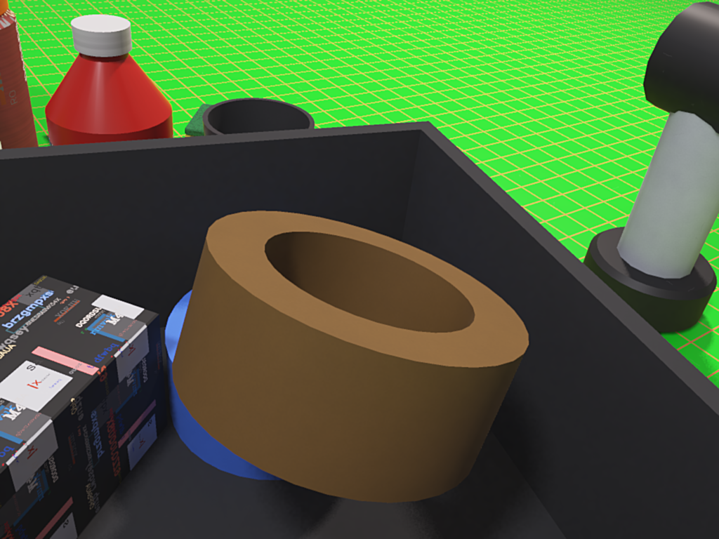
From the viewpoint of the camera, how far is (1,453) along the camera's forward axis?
0.788 feet

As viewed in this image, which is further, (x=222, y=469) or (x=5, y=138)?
(x=5, y=138)

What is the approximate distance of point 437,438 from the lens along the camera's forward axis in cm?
20.2

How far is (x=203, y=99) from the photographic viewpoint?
27.48 inches

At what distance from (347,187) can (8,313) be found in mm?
191

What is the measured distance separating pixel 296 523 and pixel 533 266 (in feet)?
0.524

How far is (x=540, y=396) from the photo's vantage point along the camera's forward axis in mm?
327

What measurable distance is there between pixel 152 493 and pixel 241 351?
158 mm

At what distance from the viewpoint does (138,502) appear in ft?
1.032

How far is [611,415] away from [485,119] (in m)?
0.504

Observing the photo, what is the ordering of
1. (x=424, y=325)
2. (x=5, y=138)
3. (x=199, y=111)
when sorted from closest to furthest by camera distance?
(x=424, y=325) → (x=5, y=138) → (x=199, y=111)

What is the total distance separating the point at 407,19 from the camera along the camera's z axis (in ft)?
3.328

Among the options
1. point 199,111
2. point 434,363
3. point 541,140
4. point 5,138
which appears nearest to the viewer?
point 434,363

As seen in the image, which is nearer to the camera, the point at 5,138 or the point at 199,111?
the point at 5,138

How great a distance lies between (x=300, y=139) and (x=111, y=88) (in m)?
0.105

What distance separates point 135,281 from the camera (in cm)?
38.6

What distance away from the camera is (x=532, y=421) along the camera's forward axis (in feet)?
1.102

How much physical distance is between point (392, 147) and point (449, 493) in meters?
0.192

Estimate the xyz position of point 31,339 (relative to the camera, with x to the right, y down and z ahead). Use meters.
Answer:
(-0.136, 0.029, 0.287)

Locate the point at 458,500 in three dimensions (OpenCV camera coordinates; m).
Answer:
(0.048, 0.112, 0.334)

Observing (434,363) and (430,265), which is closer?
(434,363)

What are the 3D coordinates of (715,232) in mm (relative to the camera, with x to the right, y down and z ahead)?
(303, -31, 588)

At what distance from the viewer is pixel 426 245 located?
413mm
